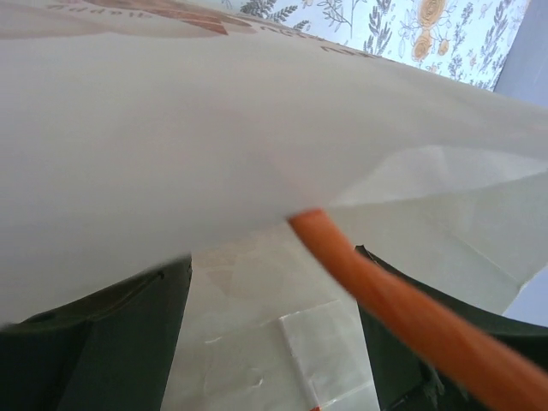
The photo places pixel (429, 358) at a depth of 7.4 cm.
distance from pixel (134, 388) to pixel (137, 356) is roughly 0.8 cm
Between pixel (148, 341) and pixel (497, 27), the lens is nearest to pixel (148, 341).
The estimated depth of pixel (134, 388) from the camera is 9.1 cm.
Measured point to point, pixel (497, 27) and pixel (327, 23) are 27.1 cm apart.
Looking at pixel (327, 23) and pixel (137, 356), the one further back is pixel (327, 23).
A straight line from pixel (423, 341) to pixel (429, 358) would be 0.4 cm long.
